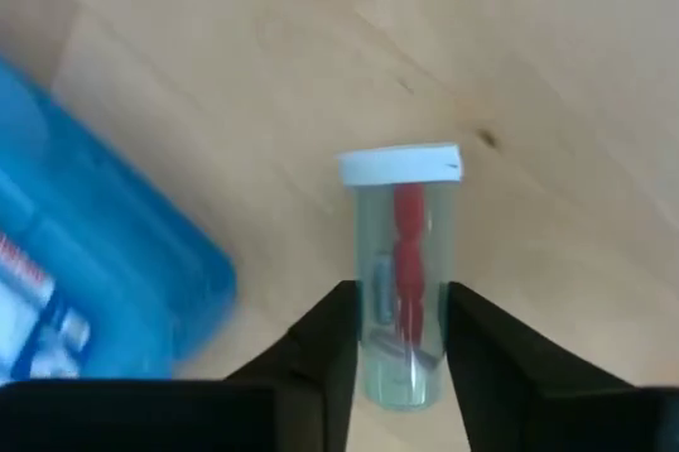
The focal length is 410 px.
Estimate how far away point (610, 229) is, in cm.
11.1
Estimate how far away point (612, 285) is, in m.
0.114
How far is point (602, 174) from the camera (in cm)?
10.9
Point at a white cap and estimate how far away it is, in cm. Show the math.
Pixel: (401, 163)
Edge pixels: (340, 168), (461, 161)
Apparent span = sqrt((461 - 340)**2 + (168 - 161)**2) = 121 px
True span ~ 3.0 cm
Depth = focal length * true span / apparent span = 410 * 3.0 / 121 = 10.2 cm
